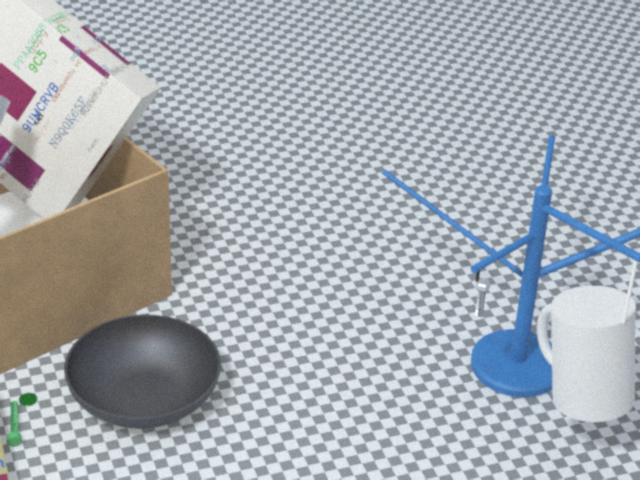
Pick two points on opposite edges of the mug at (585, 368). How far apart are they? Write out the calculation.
True size ≈ 12.8 cm
Edges: (585, 420), (586, 286)
Apparent size = √((586 - 585)² + (420 - 286)²) = 134 px
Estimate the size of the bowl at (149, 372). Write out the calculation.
True size ≈ 15.7 cm
Edges: (64, 372), (219, 372)
Apparent size = 219 - 64 = 155 px
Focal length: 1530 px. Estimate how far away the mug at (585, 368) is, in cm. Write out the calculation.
Depth = focal length × true size / apparent size = 1530 × 12.8 / 134 = 146.1 cm
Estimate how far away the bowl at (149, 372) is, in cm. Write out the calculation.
Depth = focal length × true size / apparent size = 1530 × 15.7 / 155 = 155.0 cm
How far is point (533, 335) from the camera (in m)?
1.67
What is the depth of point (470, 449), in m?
1.54
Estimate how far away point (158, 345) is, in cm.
162.8
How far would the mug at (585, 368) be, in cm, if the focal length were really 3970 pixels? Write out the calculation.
Depth = focal length × true size / apparent size = 3970 × 12.8 / 134 = 379.2 cm
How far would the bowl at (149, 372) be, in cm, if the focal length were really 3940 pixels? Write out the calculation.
Depth = focal length × true size / apparent size = 3940 × 15.7 / 155 = 399.1 cm
